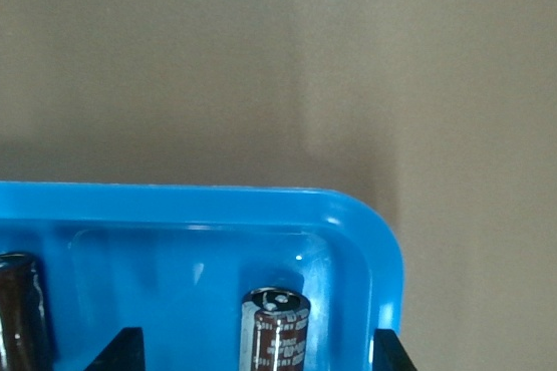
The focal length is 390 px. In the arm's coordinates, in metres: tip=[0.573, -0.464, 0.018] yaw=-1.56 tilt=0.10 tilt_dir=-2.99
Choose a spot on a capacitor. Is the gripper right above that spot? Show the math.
Capacitor: pixel (273, 349)
Spot straight below the gripper: (258, 349)
Offset right in the image ≈ 0.006 m
Offset up in the image ≈ 0.004 m
Image right, in the arm's axes = (cos(yaw), sin(yaw)) = (cos(-1.56), sin(-1.56)) = (0.011, -1.000)
Image up, in the arm's axes = (-sin(yaw), cos(yaw)) = (1.000, 0.011)
Move = offset right * image right + offset up * image up = 0.006 * (0.011, -1.000) + 0.004 * (1.000, 0.011) = (0.004, -0.006) m
Goal = tip + move = (0.573, -0.464) + (0.004, -0.006) = (0.577, -0.470) m
Length of the move = sqrt(0.004^2 + (-0.006)^2) = 0.007 m
Lined up (within 0.02 m)? 0.007 < 0.02, so yes
